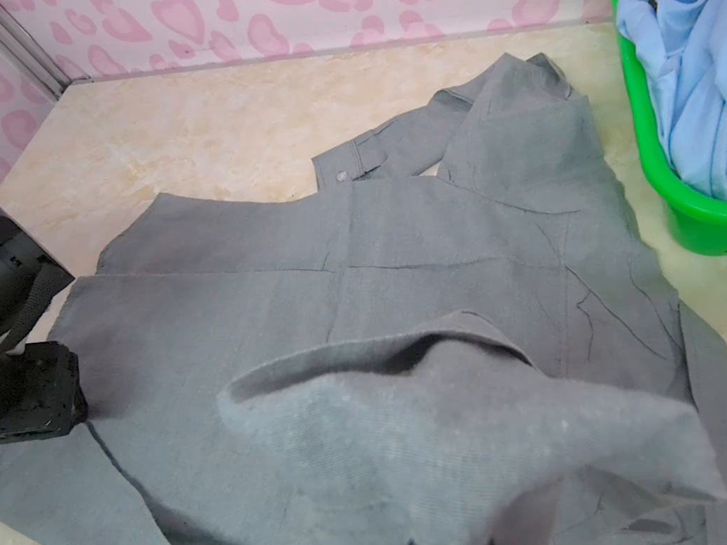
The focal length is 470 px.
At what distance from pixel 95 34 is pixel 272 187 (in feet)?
1.484

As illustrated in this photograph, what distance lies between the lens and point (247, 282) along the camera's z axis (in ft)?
1.652

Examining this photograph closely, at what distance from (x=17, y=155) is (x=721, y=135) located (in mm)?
978

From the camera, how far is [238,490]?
1.282ft

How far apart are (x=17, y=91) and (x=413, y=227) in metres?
0.750

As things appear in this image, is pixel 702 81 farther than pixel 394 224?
No

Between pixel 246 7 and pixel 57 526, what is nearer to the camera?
pixel 57 526

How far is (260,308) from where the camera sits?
0.480 metres

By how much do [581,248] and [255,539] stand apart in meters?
0.342

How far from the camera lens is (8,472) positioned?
473 mm

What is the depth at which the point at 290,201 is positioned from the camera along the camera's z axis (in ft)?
1.801

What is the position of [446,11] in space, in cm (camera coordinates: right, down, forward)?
(11.3, -31.4, 61.9)

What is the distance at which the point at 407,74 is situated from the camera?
0.600 meters

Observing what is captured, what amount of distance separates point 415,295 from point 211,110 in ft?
1.415

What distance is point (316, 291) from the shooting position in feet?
1.534

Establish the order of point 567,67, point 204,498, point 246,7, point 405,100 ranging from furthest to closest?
point 246,7 > point 405,100 > point 567,67 > point 204,498

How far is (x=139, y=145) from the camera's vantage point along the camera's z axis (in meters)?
0.709

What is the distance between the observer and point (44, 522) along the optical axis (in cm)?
43.6

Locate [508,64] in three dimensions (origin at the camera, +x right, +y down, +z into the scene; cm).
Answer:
(16.4, -21.5, 51.6)

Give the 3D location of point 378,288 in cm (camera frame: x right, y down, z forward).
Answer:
(1.8, 1.5, 44.4)

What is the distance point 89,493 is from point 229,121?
0.434 metres

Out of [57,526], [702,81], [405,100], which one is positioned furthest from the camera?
[405,100]

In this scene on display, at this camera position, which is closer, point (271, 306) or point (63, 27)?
point (271, 306)
